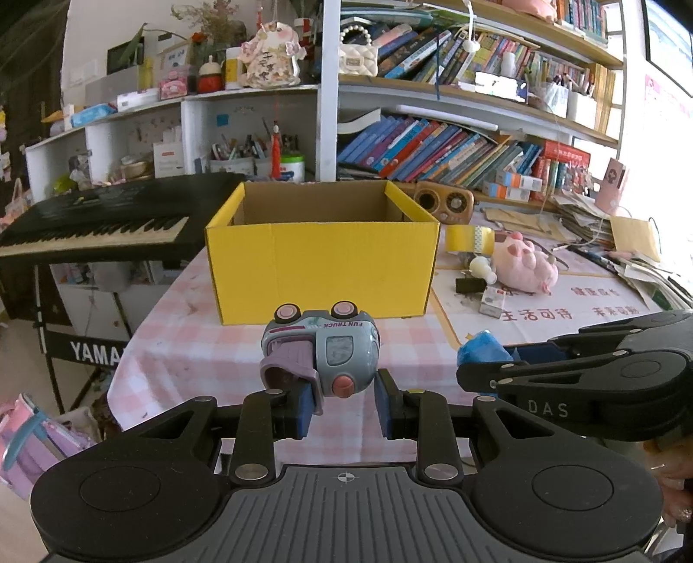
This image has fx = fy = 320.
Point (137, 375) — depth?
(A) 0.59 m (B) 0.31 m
B
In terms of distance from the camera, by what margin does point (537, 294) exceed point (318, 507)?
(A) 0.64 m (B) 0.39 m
B
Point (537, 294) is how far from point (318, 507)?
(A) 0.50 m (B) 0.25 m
A
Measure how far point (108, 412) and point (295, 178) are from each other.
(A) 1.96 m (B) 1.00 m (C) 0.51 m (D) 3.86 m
B
